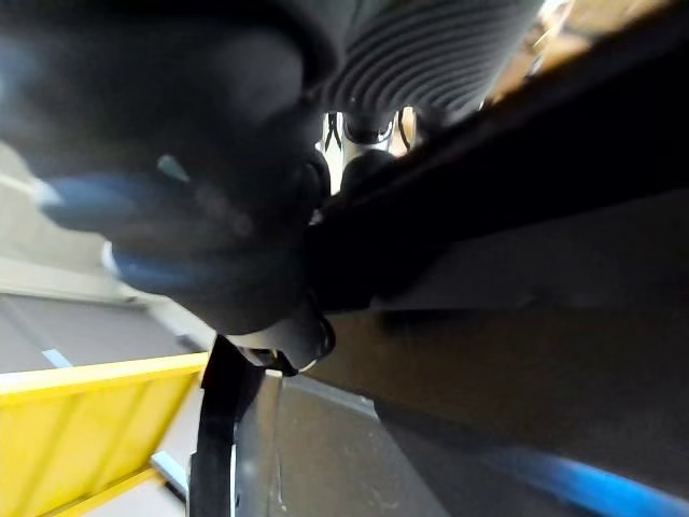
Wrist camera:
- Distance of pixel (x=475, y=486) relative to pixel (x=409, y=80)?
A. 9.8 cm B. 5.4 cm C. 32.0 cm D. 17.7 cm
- A.
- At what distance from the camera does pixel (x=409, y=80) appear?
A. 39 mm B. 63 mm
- B.
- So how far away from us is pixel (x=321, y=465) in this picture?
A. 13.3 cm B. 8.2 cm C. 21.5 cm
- A.
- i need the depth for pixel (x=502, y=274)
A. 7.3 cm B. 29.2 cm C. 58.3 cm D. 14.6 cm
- A.
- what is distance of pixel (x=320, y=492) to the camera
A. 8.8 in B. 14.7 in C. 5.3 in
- C.
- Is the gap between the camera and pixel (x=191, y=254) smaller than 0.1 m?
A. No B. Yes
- B.
